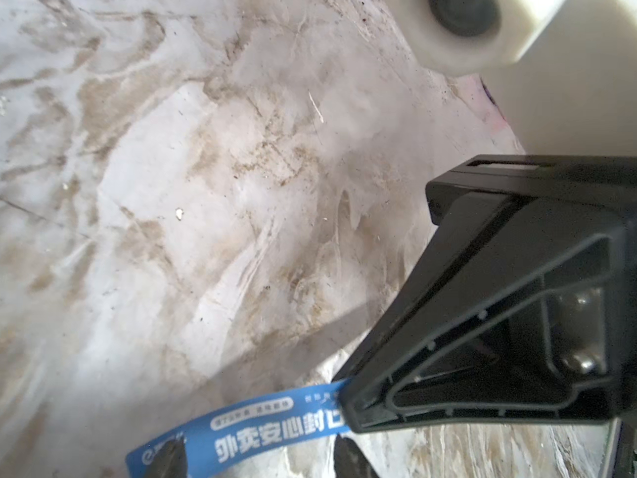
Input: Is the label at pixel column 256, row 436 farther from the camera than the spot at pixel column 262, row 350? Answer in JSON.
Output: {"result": false}
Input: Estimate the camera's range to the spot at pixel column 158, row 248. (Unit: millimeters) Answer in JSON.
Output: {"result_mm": 105}
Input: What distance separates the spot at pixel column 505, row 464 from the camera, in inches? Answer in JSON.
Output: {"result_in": 8.2}
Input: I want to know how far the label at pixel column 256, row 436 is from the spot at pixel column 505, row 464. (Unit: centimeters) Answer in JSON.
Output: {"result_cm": 18.8}
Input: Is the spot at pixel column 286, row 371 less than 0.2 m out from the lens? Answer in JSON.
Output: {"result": true}
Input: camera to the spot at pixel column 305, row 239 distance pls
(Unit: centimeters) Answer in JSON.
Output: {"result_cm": 15.5}
